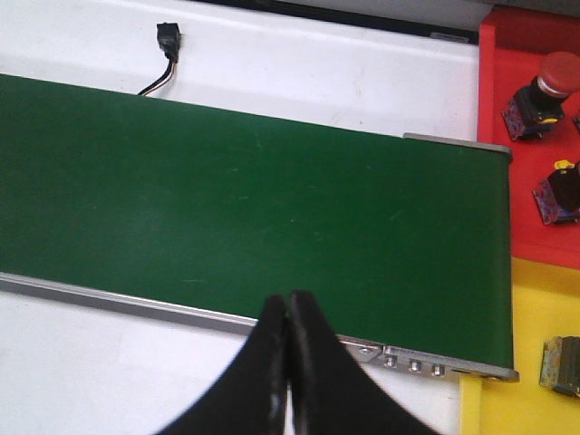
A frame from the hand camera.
Query: Would a small move of the gripper to the camera's right take it farther from the red-capped button at x=560, y=65?
Result: no
Query: Coming at the red-capped button at x=560, y=65 from the side opposite the gripper: is that from the left or right in the image?
Result: right
